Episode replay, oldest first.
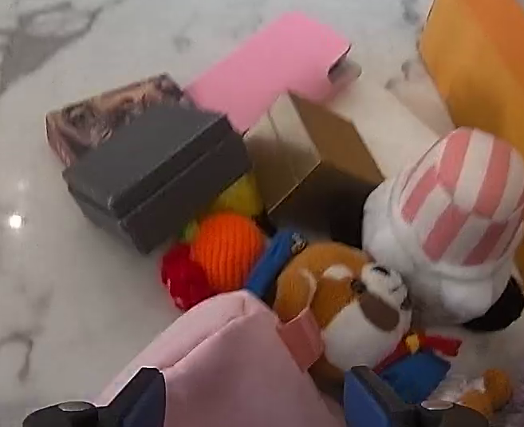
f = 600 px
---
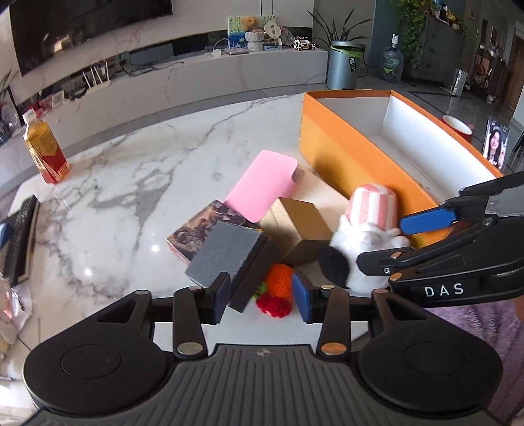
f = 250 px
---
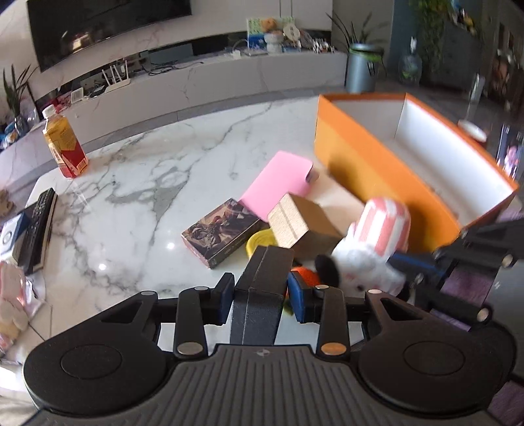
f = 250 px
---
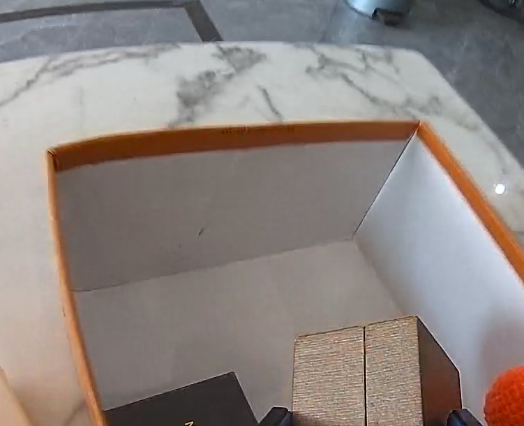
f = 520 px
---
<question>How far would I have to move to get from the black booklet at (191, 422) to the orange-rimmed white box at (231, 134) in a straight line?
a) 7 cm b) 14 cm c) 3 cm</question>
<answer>b</answer>
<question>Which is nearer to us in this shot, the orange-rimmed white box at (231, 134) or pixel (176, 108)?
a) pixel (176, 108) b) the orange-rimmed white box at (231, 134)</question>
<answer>b</answer>
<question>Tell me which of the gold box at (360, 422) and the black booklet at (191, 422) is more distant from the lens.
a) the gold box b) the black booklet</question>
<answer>b</answer>
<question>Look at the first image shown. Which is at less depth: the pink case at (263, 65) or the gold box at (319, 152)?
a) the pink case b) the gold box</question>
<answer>b</answer>
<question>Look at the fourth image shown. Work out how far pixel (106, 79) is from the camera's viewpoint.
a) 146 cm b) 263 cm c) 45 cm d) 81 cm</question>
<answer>c</answer>
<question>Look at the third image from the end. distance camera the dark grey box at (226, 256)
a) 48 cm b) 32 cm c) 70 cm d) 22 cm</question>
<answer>d</answer>
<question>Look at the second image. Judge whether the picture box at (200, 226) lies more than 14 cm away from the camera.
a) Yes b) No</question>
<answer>a</answer>
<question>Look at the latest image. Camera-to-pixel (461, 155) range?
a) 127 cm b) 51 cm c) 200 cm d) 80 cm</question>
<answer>b</answer>
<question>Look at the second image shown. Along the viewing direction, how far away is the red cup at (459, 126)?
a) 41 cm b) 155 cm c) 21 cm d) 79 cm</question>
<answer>a</answer>
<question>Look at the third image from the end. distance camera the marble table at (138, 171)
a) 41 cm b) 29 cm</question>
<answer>a</answer>
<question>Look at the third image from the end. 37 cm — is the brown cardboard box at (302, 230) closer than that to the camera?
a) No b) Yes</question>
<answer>b</answer>
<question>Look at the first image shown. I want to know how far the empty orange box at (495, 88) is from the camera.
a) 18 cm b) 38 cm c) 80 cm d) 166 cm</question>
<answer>b</answer>
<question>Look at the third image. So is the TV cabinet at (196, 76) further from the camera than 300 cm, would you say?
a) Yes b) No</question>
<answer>b</answer>
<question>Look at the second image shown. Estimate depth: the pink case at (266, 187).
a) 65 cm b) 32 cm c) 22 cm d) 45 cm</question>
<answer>b</answer>
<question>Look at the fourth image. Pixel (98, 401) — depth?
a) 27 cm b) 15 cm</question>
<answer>b</answer>
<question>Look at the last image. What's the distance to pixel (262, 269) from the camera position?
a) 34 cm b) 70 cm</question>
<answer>a</answer>
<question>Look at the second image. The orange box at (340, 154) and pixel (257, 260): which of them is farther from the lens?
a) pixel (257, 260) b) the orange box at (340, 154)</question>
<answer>b</answer>
